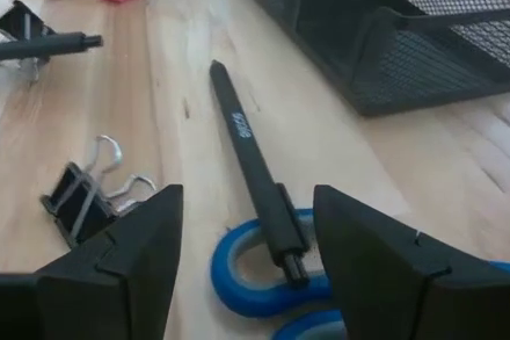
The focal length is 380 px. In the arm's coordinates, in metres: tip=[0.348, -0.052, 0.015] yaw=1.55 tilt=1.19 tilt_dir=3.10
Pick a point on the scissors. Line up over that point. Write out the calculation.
Scissors: at (246, 269)
Where the gripper would land: (241, 241)
Gap right in the image ≈ 0.002 m
Gap up in the image ≈ -0.004 m
Image right, in the arm's axes = (cos(yaw), sin(yaw)) = (cos(1.55), sin(1.55)) = (0.021, 1.000)
Image up, in the arm's axes = (-sin(yaw), cos(yaw)) = (-1.000, 0.021)
Move = gap right × image right + gap up × image up = 0.002 × (0.021, 1.000) + (-0.004) × (-1.000, 0.021) = (0.004, 0.002) m
New position = tip + move = (0.348, -0.052) + (0.004, 0.002) = (0.352, -0.050) m
Length of the move = √(0.004² + 0.002²) = 0.004 m
Lined up before moving (within 0.02 m)? 0.004 < 0.02, so yes
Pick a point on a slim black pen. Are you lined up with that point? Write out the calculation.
Slim black pen: at (254, 165)
Where the gripper would land: (241, 241)
Gap right in the image ≈ 0.006 m
Gap up in the image ≈ 0.029 m
Image right, in the arm's axes = (cos(yaw), sin(yaw)) = (cos(1.55), sin(1.55)) = (0.021, 1.000)
Image up, in the arm's axes = (-sin(yaw), cos(yaw)) = (-1.000, 0.021)
Move = gap right × image right + gap up × image up = 0.006 × (0.021, 1.000) + 0.029 × (-1.000, 0.021) = (-0.029, 0.007) m
New position = tip + move = (0.348, -0.052) + (-0.029, 0.007) = (0.319, -0.045) m
Length of the move = √((-0.029)² + 0.007²) = 0.030 m
Lined up (within 0.02 m)? 0.030 ≥ 0.02, so no
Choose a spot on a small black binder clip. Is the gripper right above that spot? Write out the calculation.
Small black binder clip: at (78, 201)
Where the gripper would land: (241, 241)
Gap right in the image ≈ -0.058 m
Gap up in the image ≈ 0.015 m
Image right, in the arm's axes = (cos(yaw), sin(yaw)) = (cos(1.55), sin(1.55)) = (0.021, 1.000)
Image up, in the arm's axes = (-sin(yaw), cos(yaw)) = (-1.000, 0.021)
Move = gap right × image right + gap up × image up = -0.058 × (0.021, 1.000) + 0.015 × (-1.000, 0.021) = (-0.016, -0.058) m
New position = tip + move = (0.348, -0.052) + (-0.016, -0.058) = (0.332, -0.110) m
Length of the move = √((-0.016)² + (-0.058)²) = 0.060 m
Lined up (within 0.02 m)? 0.060 ≥ 0.02, so no
